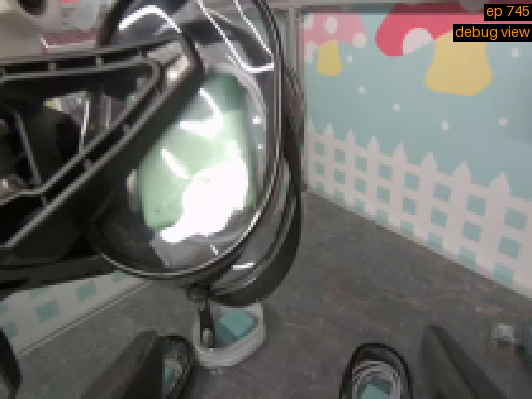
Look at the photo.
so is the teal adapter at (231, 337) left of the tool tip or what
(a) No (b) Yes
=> b
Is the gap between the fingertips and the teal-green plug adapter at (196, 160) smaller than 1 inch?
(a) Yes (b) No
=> b
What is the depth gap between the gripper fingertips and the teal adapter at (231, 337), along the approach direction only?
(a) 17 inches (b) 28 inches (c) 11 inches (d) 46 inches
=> c
